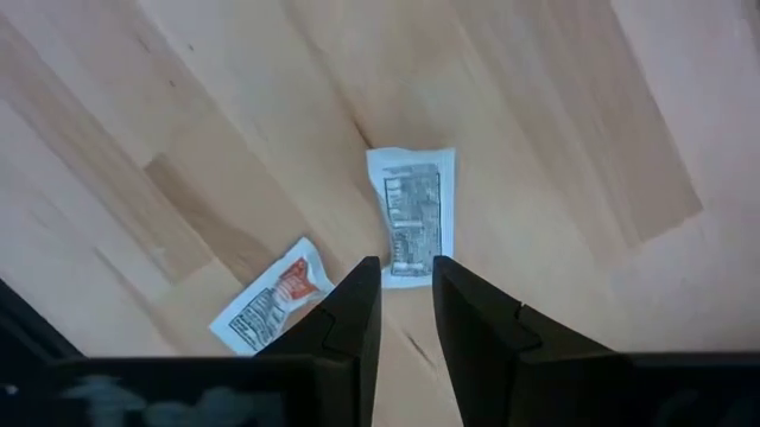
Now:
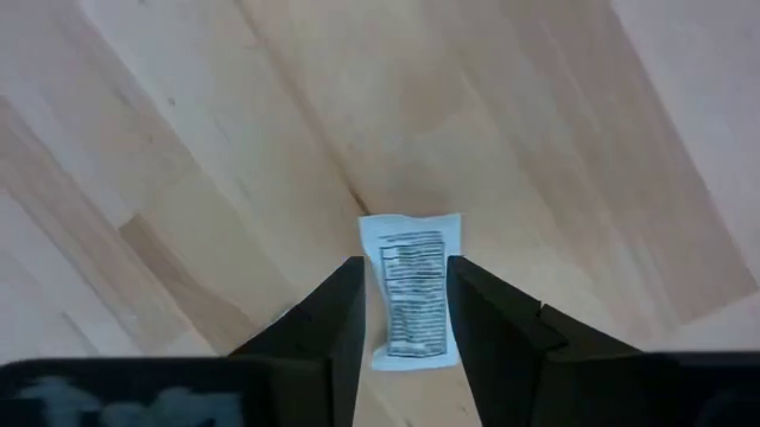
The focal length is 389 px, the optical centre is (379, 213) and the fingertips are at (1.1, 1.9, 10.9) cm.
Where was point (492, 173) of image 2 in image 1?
[482, 111]
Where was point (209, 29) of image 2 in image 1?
out of view
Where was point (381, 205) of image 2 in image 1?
[383, 138]
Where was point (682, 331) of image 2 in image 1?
[641, 248]
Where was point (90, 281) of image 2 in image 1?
[119, 219]
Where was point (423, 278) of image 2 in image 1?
[422, 206]
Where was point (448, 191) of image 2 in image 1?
[443, 126]
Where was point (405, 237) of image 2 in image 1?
[406, 169]
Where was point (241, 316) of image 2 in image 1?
[259, 245]
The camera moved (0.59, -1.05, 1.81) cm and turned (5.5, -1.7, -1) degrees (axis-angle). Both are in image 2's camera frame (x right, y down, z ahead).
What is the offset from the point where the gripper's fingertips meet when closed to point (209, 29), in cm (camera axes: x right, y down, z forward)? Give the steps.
Same point in image 1: out of view, so can't triangulate
Depth by eye ~ 12.1 cm
Right of the camera = (x - centre x) * depth / focal length = (209 - 379) * 12.1 / 389 = -5.3 cm
Down from the camera = (y - centre y) * depth / focal length = (29 - 213) * 12.1 / 389 = -5.7 cm
Offset = (right, down, depth) - fingertips = (-5.3, -5.7, 12.1) - (1.1, 1.9, 10.9) = (-6.4, -7.6, 1.2) cm
If I closed now, would that point be between the fingertips? no
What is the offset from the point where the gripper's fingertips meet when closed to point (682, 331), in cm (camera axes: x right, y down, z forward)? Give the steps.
Same point in image 1: (641, 248)
Lens distortion: small
Without the rotation = (641, 248) rotated by (-5.5, 1.7, 1) degrees = (661, 292)
Shift in y = 292 - 331 = -39 px
Pixels from centre = 292 - 213 = 79 px
Depth = (focal length * move down - pixels from centre * move ahead) / shift = (389 * (-1.05) - 79 * 1.81) / (-39) = (-408.45 - 142.99) / (-39) = -551.44 / (-39) = 14.1 cm
Right of the camera ~ 11.2 cm
Down from the camera ~ 4.4 cm
Offset = (right, down, depth) - fingertips = (11.2, 4.4, 14.1) - (1.1, 1.9, 10.9) = (10.1, 2.5, 3.2) cm
If I closed now, would that point be between the fingertips? no
